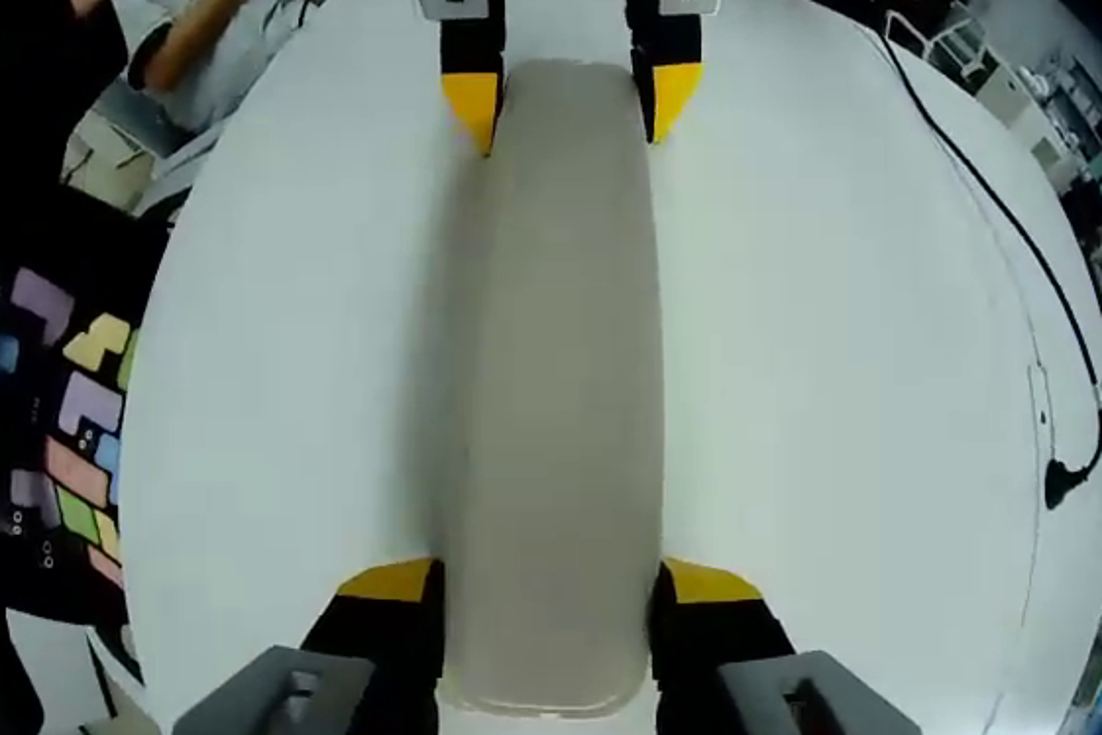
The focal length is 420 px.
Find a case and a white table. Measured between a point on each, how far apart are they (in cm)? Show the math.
Case: pixel (556, 360), depth ≈ 10.6 cm
White table: pixel (851, 419), depth ≈ 13.2 cm
Offset in the image plane ≈ 11.9 cm
Depth offset = 13.2 - 10.6 = 2.6 cm
Straight-line distance = sqrt(offset in the image plane^2 + depth offset^2) = sqrt(11.9^2 + 2.6^2) = 12.2 cm
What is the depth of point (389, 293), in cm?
14.4
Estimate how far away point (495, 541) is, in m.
0.092
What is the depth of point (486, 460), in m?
0.098
